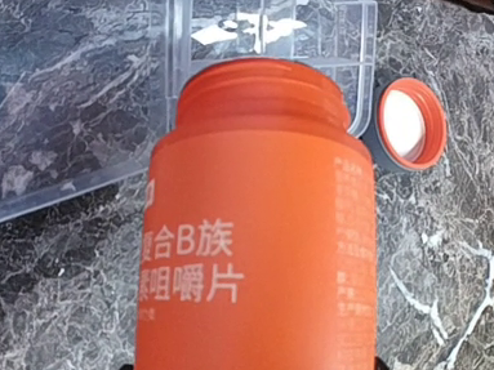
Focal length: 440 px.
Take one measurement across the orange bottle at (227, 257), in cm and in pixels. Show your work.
Actual size: about 4.3 cm
Edge pixels: (142, 257), (374, 257)
Apparent size = 374 - 142 = 232 px
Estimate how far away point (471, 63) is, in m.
0.280
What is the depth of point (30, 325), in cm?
15.8
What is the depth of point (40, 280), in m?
0.163
